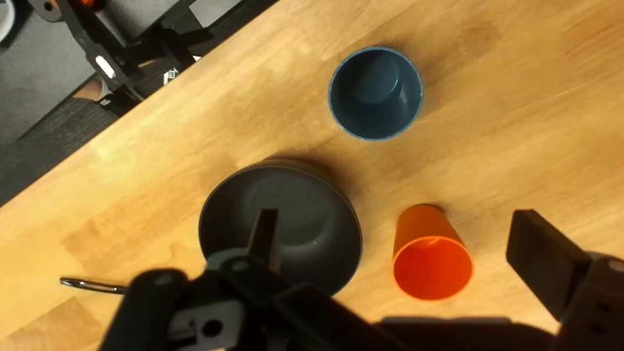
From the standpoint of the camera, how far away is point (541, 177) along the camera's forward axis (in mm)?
447

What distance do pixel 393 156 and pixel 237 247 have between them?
0.675ft

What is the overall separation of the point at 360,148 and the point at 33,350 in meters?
0.59

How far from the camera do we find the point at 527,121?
42.4 centimetres

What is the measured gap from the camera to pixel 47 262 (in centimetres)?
57.2

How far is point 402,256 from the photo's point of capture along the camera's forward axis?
46.5 centimetres

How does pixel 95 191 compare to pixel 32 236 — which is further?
pixel 32 236

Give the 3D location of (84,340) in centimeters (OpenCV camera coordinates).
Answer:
(-33.4, 24.3, 62.6)

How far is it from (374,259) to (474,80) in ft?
0.76

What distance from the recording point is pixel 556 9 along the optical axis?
1.250 ft

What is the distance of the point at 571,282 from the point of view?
123mm

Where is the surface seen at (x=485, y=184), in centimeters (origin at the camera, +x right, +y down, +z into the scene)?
(18.6, 1.0, 45.7)

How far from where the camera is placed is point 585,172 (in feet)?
1.44

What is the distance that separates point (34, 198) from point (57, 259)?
92 millimetres

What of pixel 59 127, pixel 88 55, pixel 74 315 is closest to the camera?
pixel 88 55

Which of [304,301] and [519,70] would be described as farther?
[519,70]

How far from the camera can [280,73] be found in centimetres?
43.3

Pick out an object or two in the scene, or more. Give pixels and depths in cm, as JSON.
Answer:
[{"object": "orange cup", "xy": [432, 268], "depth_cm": 46.0}]
